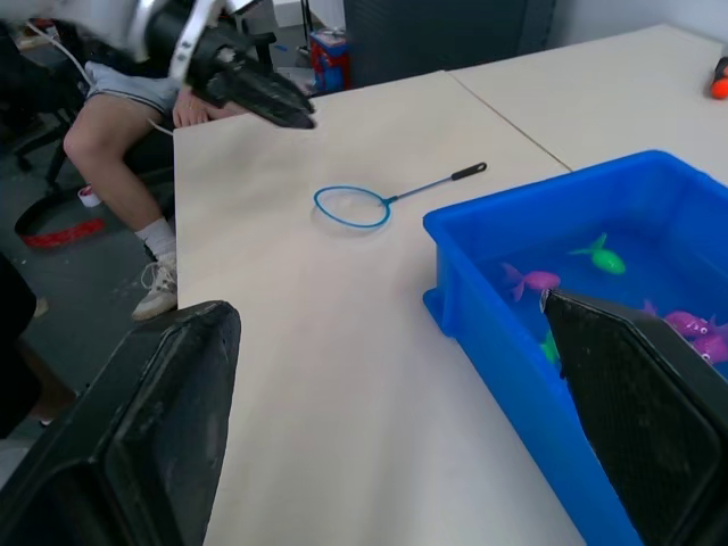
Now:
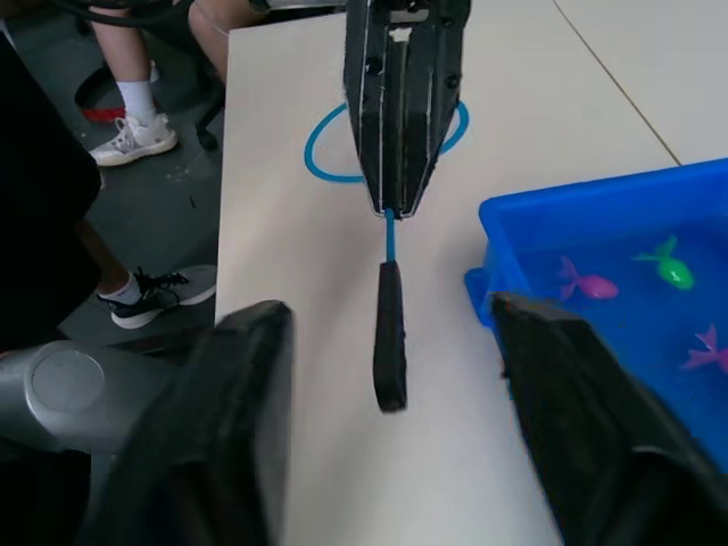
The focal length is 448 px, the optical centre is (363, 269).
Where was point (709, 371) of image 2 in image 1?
hidden
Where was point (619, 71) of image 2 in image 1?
[522, 124]
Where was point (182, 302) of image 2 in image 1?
hidden
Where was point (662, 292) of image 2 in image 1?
[601, 280]
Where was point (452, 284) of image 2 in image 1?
[412, 307]
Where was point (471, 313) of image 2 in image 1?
[435, 328]
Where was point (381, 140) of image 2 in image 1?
moved
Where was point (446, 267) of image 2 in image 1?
[403, 291]
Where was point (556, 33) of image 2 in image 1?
[465, 104]
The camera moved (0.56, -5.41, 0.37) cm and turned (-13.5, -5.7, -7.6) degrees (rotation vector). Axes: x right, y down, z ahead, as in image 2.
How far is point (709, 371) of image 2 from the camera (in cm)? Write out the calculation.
Match in image 1: hidden, so can't triangulate
Depth by eye ≈ 25.5 cm
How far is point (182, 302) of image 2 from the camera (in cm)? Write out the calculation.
Match in image 1: hidden, so can't triangulate
Depth by eye ≈ 100.6 cm
